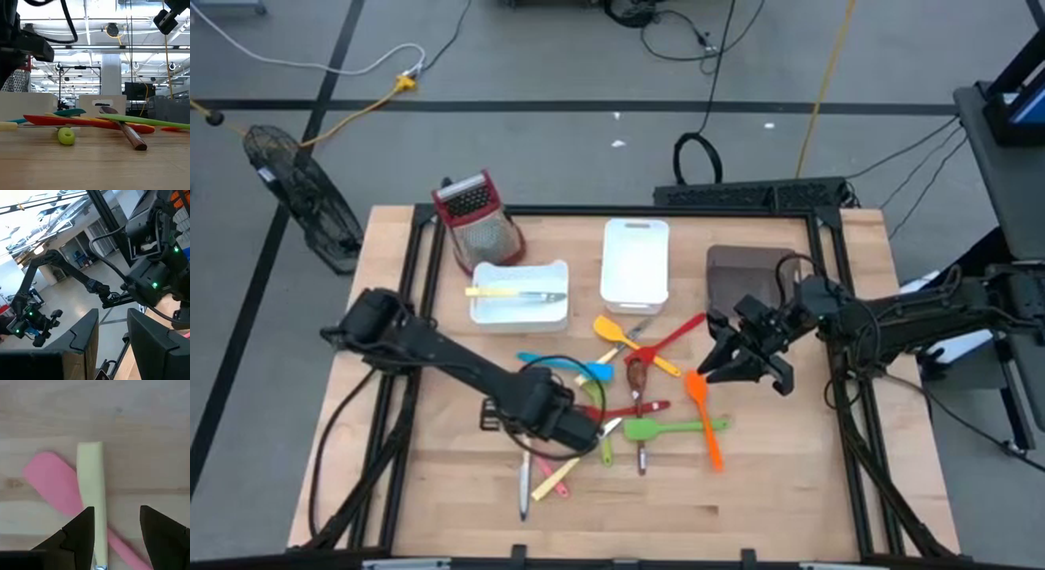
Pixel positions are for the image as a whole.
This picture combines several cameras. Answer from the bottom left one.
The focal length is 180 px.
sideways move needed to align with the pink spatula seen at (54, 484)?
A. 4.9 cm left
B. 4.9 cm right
A
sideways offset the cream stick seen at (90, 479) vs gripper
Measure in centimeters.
1.7 cm left.
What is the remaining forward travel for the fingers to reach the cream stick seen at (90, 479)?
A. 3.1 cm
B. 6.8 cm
A
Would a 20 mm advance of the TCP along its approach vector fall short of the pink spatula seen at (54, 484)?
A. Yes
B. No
A
